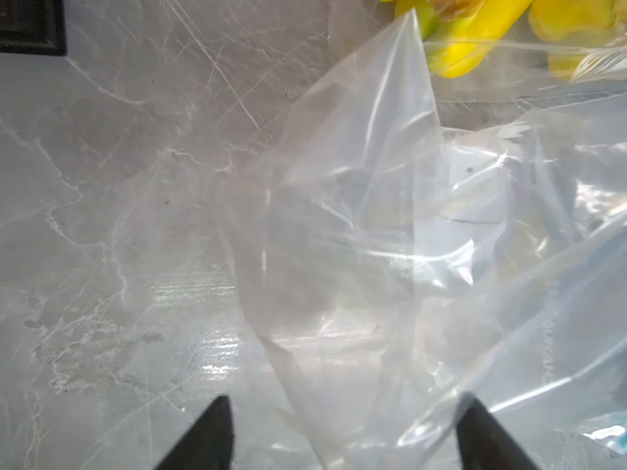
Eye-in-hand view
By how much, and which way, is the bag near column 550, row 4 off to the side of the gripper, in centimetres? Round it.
12 to the right
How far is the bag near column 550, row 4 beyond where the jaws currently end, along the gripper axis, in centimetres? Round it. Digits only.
18
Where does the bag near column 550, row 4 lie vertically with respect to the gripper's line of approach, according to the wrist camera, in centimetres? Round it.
10 up
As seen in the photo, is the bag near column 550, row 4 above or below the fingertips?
above
